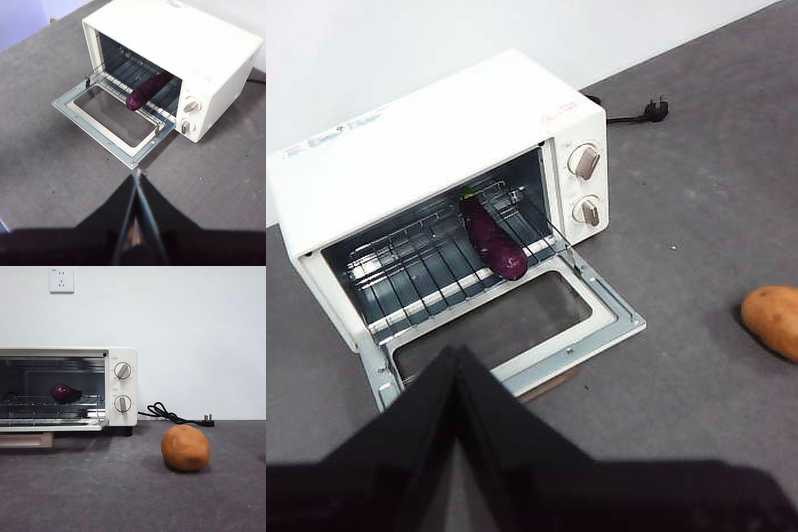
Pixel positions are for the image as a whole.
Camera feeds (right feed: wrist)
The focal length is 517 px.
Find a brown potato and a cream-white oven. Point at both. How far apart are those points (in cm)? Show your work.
Brown potato: pixel (779, 323), depth ≈ 50.3 cm
Cream-white oven: pixel (424, 133), depth ≈ 59.9 cm
Gap across the image ≈ 40.6 cm
Depth gap = 59.9 - 50.3 = 9.6 cm
Distance = √(gap across the image² + depth gap²) = √(40.6² + 9.6²) = 41.7 cm
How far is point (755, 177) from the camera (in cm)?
70.6
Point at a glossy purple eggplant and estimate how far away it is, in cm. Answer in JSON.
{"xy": [492, 239], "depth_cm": 58.3}
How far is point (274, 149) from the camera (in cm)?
82.6
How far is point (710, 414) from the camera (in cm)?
51.0
